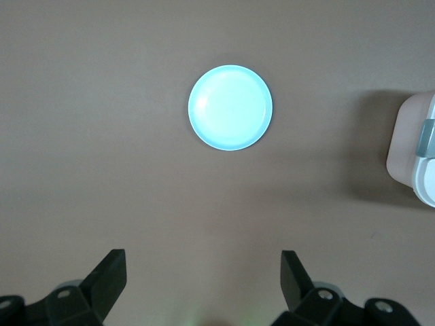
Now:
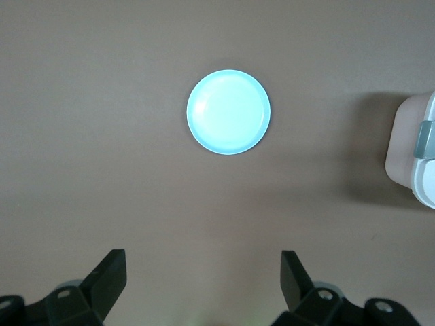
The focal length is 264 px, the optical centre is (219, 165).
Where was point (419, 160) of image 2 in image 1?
[420, 159]
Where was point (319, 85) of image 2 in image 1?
[321, 82]
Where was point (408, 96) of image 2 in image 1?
[411, 94]
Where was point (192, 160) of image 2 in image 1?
[192, 156]
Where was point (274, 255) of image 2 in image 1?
[274, 254]
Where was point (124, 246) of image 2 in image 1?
[124, 244]
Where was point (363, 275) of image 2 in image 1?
[362, 273]
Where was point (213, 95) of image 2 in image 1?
[214, 90]
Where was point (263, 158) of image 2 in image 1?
[264, 155]
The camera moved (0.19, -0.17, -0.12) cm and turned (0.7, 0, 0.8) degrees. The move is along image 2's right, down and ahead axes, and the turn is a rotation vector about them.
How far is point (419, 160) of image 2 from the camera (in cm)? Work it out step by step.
Same point in image 1: (420, 159)
Lens distortion: small
Corrected for the turn = (420, 159) rotated by (-0.7, 0, -0.8) degrees = (420, 159)
Disparity in x = 420 − 419 = 1 px, too small to triangulate
Depth ≈ 45.2 cm
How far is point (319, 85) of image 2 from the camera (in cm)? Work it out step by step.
Same point in image 1: (321, 82)
Lens distortion: small
Corrected for the turn = (321, 82) rotated by (-0.7, 0, -0.8) degrees = (319, 84)
Disparity in y = 84 − 85 = -1 px, too small to triangulate
Depth ≈ 58.3 cm
